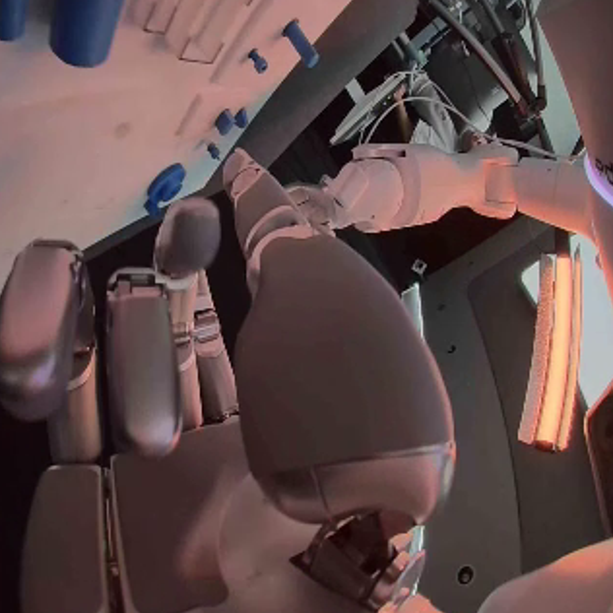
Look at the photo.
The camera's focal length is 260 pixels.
Let me check the distance from the surface at (x=398, y=270) to the surface at (x=332, y=154). Measure in meters. Just the number. -> 1.335
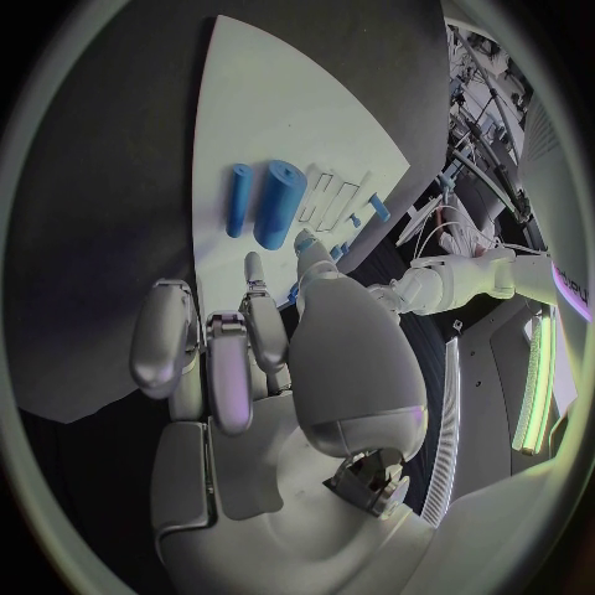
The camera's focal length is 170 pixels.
Let me check the distance from the surface at (x=402, y=141) to the surface at (x=433, y=340). Measure in meters. Just the number. -> 2.567
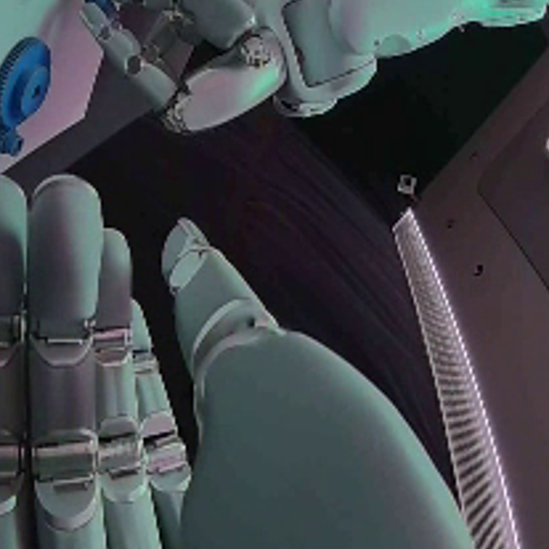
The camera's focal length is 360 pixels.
Let me check the distance from the surface at (x=407, y=338) to the surface at (x=391, y=311). Measure in meters. Just the number. -> 0.165
